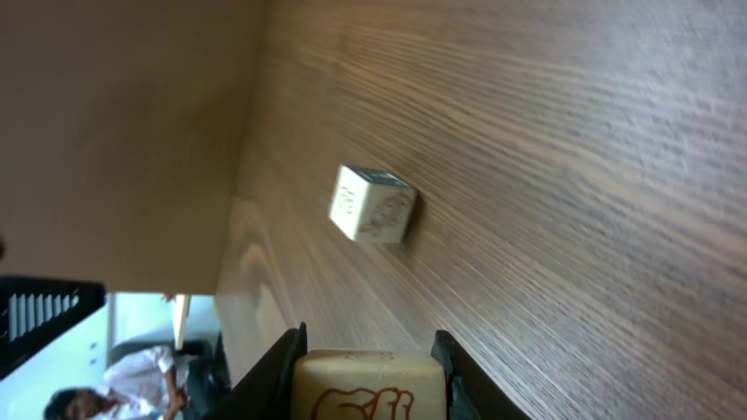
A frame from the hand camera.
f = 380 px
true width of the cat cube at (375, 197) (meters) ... 0.04
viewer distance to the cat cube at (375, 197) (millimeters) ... 176
